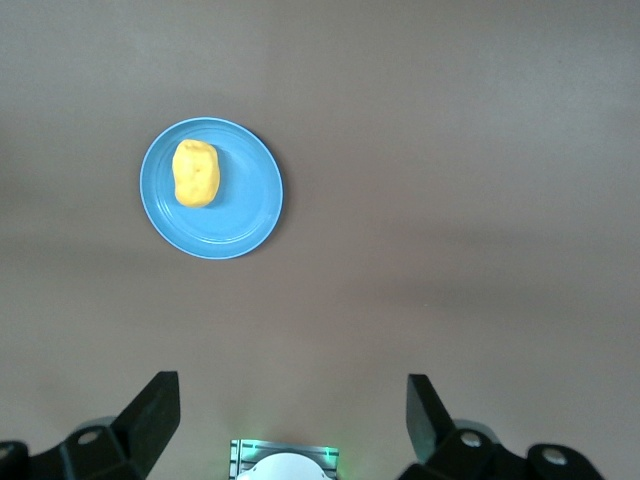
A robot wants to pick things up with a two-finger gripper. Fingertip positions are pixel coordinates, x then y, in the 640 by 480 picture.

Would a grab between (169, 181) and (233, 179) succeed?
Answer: Yes

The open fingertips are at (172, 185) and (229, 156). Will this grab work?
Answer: Yes

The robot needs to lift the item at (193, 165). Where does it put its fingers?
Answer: [[171, 175], [229, 170]]

